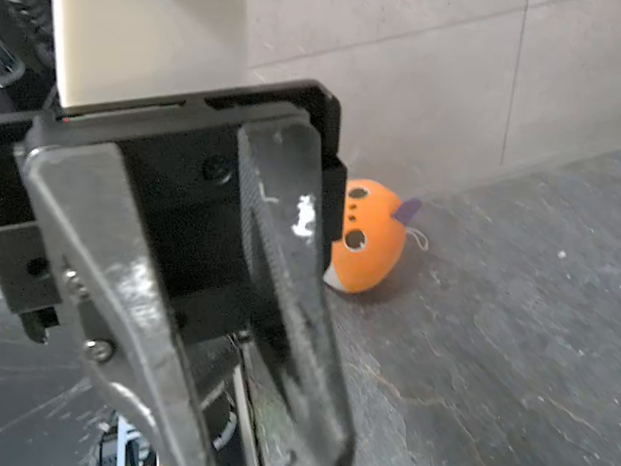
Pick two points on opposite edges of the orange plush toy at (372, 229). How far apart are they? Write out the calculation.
Actual size ≈ 11.3 cm
Edges: (358, 293), (383, 185)
Size in pixels = sqrt((383 - 358)^2 + (293 - 185)^2) = 111 px
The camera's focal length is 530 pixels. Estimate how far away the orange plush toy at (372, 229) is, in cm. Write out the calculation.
Distance from the camera = focal length * actual size / size in pixels = 530 * 11.3 / 111 = 54.0 cm
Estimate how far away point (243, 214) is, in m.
0.14
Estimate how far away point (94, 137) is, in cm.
12.9
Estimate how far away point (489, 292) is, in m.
0.59
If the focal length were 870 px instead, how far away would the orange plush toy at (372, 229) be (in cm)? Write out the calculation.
Distance from the camera = focal length * actual size / size in pixels = 870 * 11.3 / 111 = 88.6 cm
